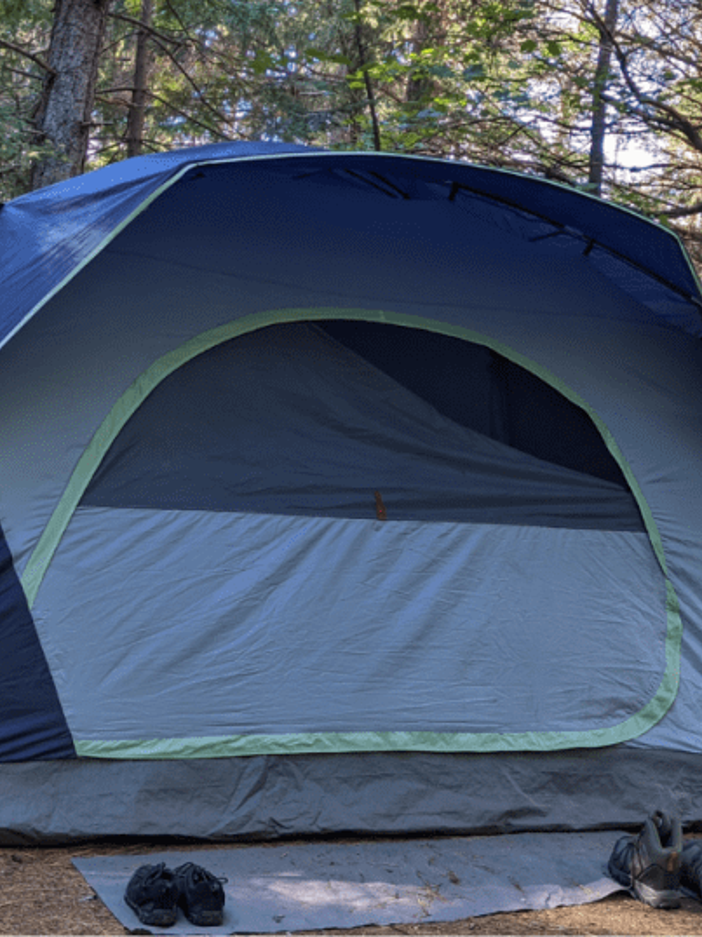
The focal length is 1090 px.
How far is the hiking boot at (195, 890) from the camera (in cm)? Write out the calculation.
Opposite edges: (199, 864), (199, 926)
Real span ≈ 15.0 cm
Span in the image = 926 − 864 = 62 px
Distance = focal length × real span / span in the image = 1090 × 15.0 / 62 = 263.7 cm
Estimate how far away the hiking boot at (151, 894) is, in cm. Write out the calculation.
Opposite edges: (158, 862), (158, 927)
Real span ≈ 15.7 cm
Span in the image = 927 − 862 = 65 px
Distance = focal length × real span / span in the image = 1090 × 15.7 / 65 = 263.3 cm
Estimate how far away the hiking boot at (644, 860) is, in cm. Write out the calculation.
Opposite edges: (655, 810), (654, 908)
Real span ≈ 27.0 cm
Span in the image = √((655 − 654)² + (908 − 810)²) = 98 px
Distance = focal length × real span / span in the image = 1090 × 27.0 / 98 = 300.3 cm
